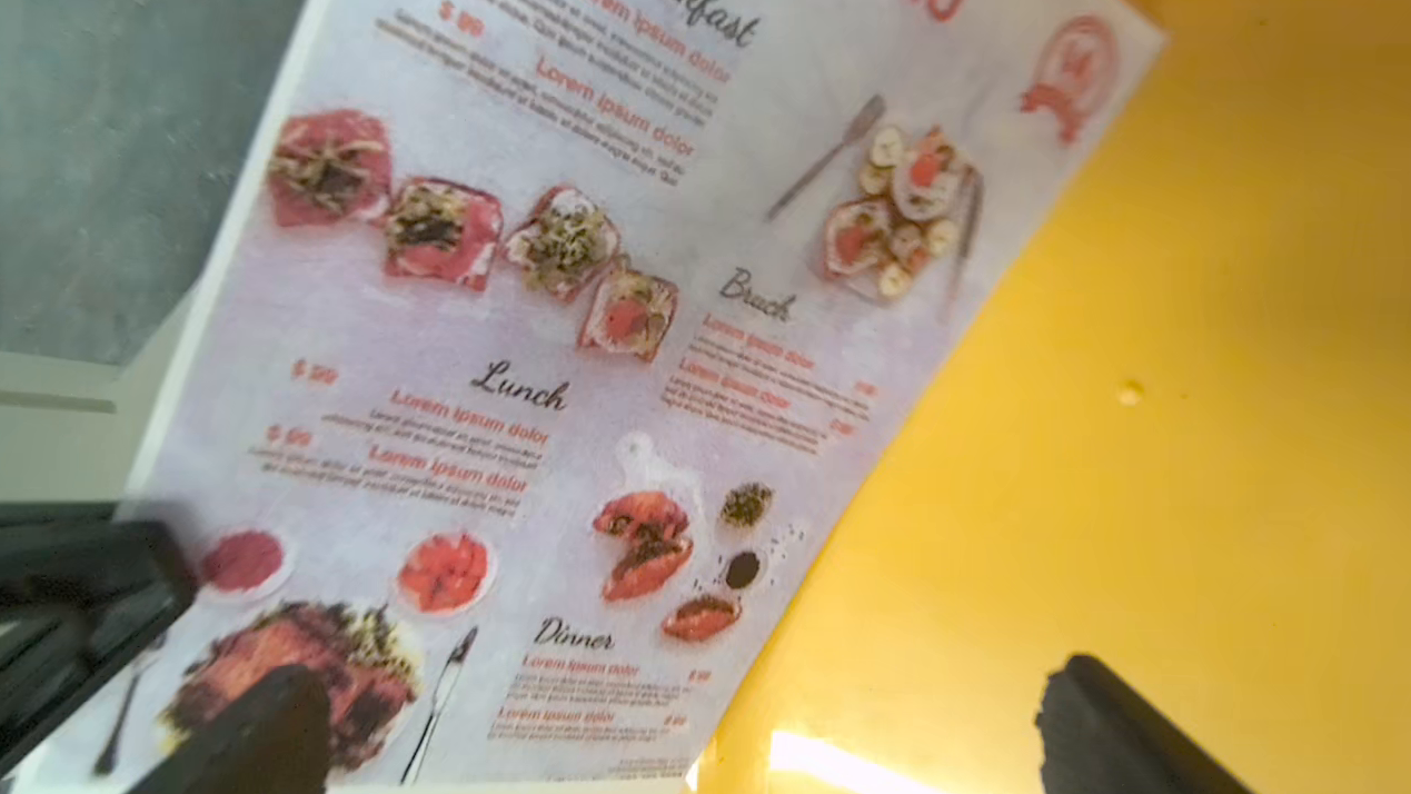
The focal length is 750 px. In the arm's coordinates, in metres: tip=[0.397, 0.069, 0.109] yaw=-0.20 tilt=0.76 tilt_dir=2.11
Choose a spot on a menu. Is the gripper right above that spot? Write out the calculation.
Menu: pixel (703, 85)
Going straight down, the gripper lands at: (910, 554)
Offset right in the image ~ -0.016 m
Offset up in the image ~ 0.090 m
Image right, in the arm's axes = (cos(yaw), sin(yaw)) = (cos(-0.20), sin(-0.20)) = (0.980, -0.199)
Image up, in the arm's axes = (-sin(yaw), cos(yaw)) = (0.199, 0.980)
Move = offset right * image right + offset up * image up = -0.016 * (0.980, -0.199) + 0.090 * (0.199, 0.980) = (0.002, 0.091) m
New position = tip + move = (0.397, 0.069) + (0.002, 0.091) = (0.399, 0.160) m
Distance to move = sqrt(0.002**2 + 0.091**2) = 0.091 m
Lined up (within 0.02 m)? 0.091 >= 0.02, so no
